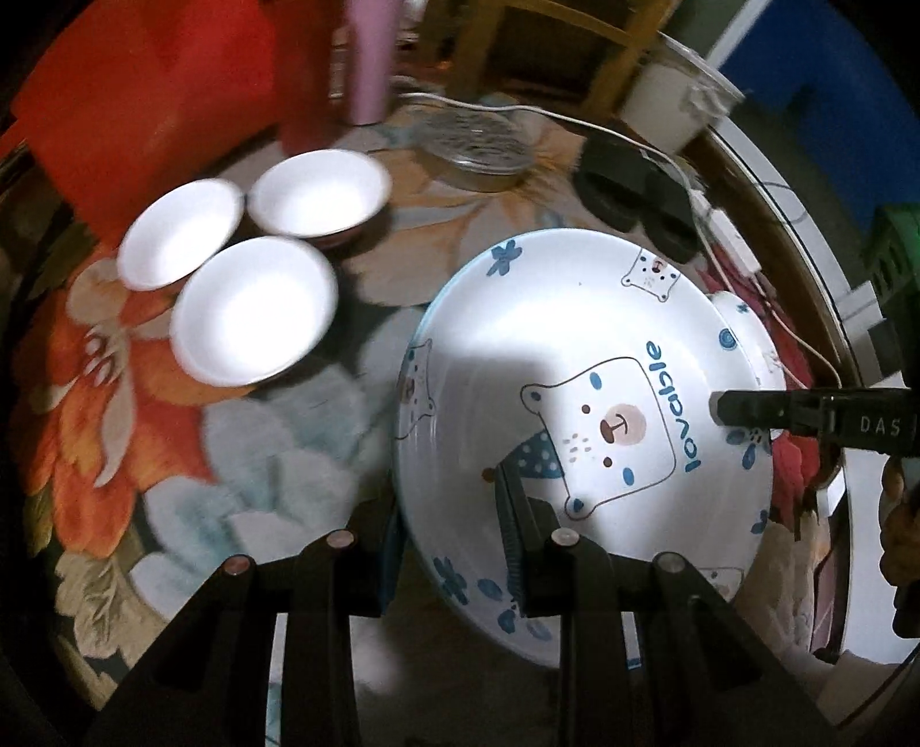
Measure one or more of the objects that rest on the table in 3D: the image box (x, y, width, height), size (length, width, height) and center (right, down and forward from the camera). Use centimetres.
white bowl: [170, 237, 168, 149], [11.5, 9.3, 4.7], [-14.3, -4.3, 21.4] cm

